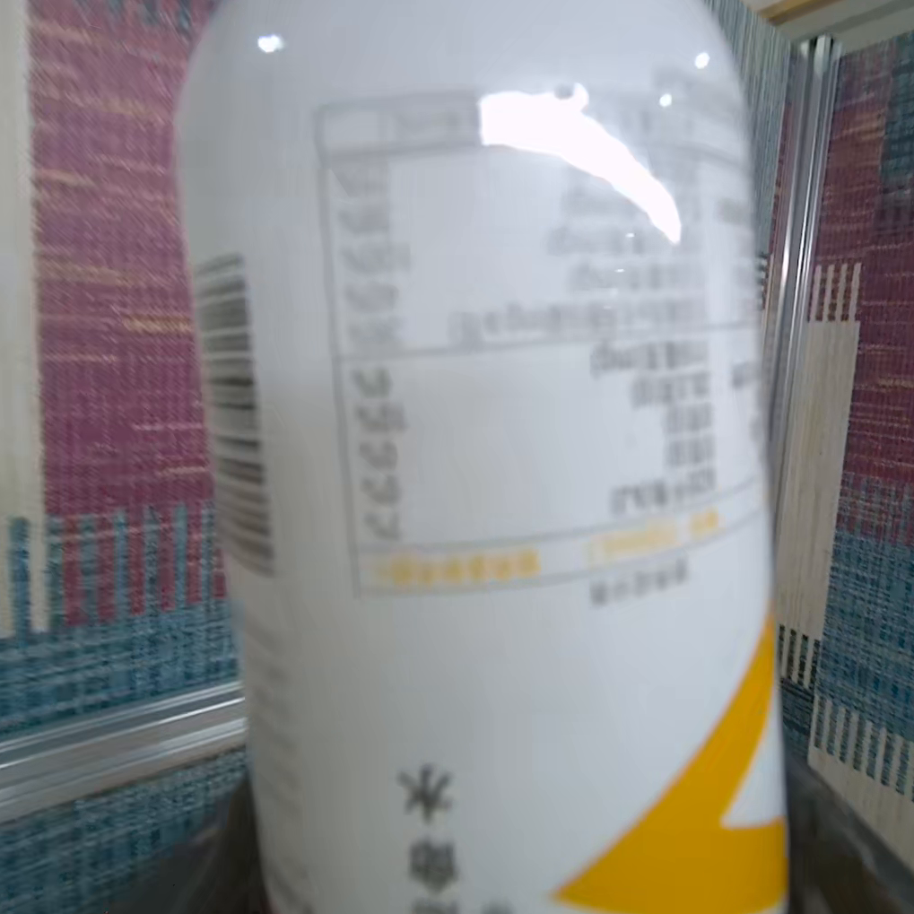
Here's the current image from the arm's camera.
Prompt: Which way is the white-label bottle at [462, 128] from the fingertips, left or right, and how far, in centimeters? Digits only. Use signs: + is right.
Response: -0.5

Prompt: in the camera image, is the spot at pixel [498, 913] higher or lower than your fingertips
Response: lower

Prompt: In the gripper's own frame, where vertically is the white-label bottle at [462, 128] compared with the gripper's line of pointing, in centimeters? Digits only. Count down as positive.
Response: -8.6

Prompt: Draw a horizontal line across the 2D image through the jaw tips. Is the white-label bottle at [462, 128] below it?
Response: no

